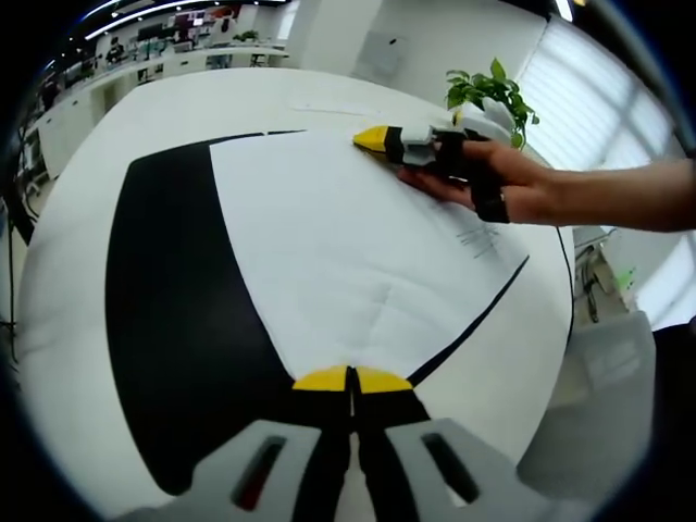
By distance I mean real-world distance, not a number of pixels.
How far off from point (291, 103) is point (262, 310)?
414 millimetres

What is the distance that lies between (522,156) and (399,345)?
20.4 cm

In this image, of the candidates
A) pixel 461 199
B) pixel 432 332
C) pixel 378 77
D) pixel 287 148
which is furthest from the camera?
pixel 378 77

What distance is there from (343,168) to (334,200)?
0.06 meters

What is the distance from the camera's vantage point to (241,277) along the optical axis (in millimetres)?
137

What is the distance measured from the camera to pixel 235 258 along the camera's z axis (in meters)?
0.14

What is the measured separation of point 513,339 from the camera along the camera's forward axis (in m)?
0.18

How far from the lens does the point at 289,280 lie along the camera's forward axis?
14.5cm

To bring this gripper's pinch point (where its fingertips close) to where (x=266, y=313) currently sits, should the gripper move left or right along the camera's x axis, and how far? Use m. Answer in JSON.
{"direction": "left", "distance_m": 0.053}

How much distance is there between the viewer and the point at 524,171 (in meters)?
0.15

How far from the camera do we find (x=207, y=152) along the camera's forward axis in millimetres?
202

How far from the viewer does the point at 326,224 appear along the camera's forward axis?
0.18 metres

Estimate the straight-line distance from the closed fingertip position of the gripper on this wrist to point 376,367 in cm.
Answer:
1.7

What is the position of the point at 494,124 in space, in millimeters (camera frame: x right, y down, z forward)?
(150, -143, 173)

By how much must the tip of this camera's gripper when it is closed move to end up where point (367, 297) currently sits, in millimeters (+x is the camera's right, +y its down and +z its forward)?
(8, -34, 38)

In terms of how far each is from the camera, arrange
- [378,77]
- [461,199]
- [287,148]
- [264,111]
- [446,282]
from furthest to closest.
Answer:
[378,77]
[264,111]
[287,148]
[461,199]
[446,282]

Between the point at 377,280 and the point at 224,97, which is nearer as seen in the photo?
the point at 377,280

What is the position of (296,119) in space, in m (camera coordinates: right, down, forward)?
(-0.088, -0.231, 0.315)

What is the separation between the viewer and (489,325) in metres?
0.18

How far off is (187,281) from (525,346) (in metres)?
0.31

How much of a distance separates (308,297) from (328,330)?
0.03 metres

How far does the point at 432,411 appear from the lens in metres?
0.12

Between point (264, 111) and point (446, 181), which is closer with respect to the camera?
point (446, 181)

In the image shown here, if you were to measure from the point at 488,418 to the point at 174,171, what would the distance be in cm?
36.7

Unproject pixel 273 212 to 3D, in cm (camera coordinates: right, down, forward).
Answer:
(-6.2, -3.9, 17.5)

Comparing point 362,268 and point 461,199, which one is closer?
point 362,268

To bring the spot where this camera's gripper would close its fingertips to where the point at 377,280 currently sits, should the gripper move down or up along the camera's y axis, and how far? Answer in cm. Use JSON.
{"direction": "up", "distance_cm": 4.5}
